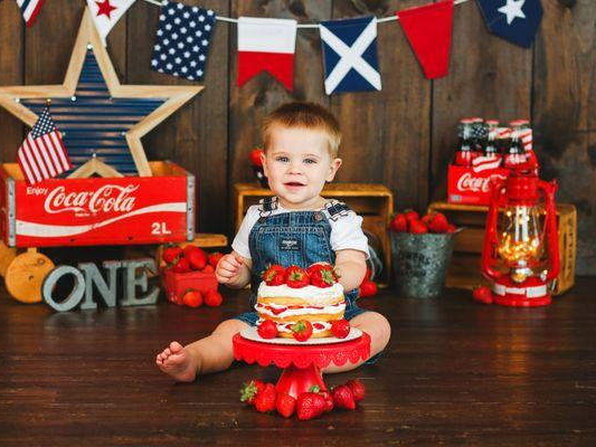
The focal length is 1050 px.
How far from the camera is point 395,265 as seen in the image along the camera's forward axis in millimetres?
3669

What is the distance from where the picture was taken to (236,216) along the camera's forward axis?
3.76 m

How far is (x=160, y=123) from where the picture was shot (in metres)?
3.88

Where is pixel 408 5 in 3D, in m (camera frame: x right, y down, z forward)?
(0.41, -0.82, 3.95)

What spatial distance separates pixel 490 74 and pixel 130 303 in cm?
165

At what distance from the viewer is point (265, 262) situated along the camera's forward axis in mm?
2576

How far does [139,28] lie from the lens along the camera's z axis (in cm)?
385

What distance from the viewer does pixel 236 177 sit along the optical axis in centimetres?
398

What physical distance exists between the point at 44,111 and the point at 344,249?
4.71 ft

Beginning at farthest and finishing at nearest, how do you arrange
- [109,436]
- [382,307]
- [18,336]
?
1. [382,307]
2. [18,336]
3. [109,436]

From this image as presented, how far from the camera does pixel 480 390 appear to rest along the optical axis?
241 centimetres

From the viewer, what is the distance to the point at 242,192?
3.68 m

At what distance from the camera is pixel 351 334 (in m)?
2.20

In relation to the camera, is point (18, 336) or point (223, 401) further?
point (18, 336)

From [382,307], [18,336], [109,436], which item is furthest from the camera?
[382,307]

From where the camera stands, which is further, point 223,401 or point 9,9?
point 9,9

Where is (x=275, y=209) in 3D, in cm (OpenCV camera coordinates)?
(-5, -3, 256)

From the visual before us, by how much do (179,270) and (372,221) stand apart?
812 mm

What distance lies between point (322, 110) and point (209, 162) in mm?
1542

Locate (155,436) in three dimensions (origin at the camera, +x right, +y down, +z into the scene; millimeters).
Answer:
(-274, 411, 2029)

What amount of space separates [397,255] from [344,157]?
551 millimetres

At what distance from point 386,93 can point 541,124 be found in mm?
613

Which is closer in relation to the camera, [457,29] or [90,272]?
[90,272]
